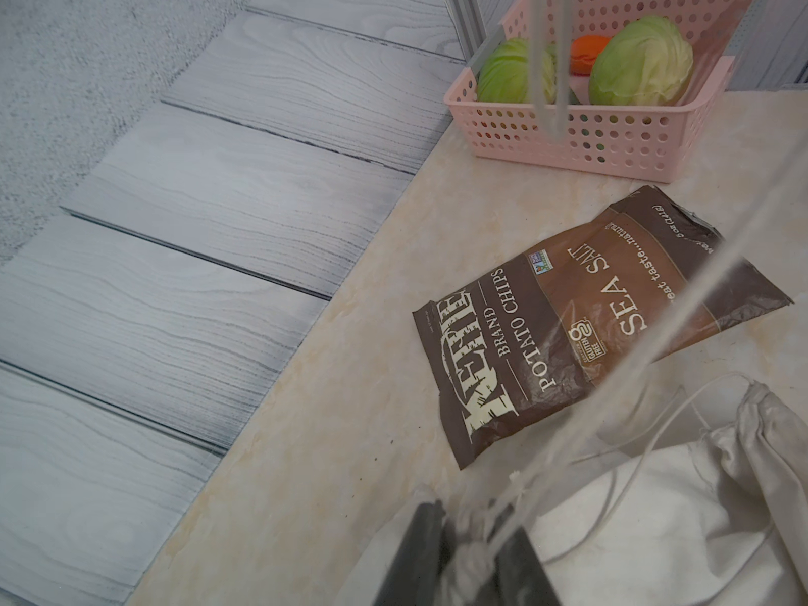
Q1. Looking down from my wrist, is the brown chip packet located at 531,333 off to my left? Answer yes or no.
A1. no

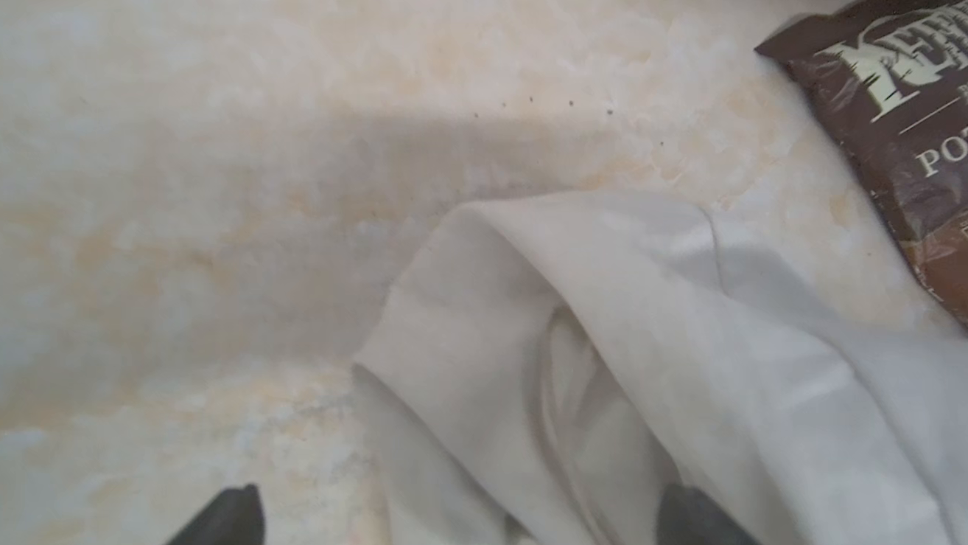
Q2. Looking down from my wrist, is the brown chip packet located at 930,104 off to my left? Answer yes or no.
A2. no

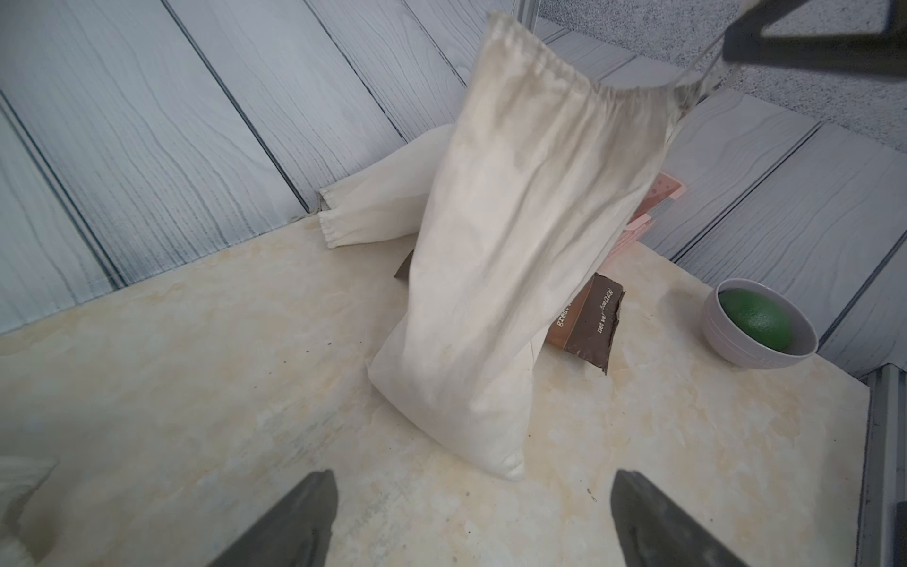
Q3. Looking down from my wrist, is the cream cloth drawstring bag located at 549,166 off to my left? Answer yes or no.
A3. no

